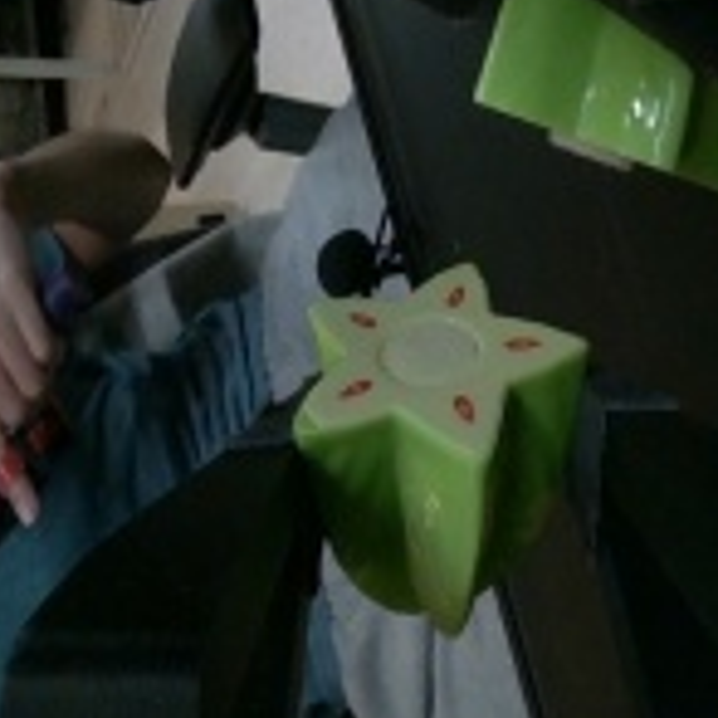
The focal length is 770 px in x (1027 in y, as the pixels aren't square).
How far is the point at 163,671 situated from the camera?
0.245ft

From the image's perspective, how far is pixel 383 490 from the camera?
114 millimetres

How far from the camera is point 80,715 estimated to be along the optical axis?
74 millimetres

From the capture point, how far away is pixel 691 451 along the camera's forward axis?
0.10 meters

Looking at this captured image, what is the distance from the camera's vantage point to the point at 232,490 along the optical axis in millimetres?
103

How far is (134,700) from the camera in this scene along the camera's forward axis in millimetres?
74

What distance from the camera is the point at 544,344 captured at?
0.12m

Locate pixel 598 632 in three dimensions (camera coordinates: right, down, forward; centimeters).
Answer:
(8.7, 7.4, 27.6)

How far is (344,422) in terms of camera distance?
0.363 ft

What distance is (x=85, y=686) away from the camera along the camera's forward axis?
0.07 metres
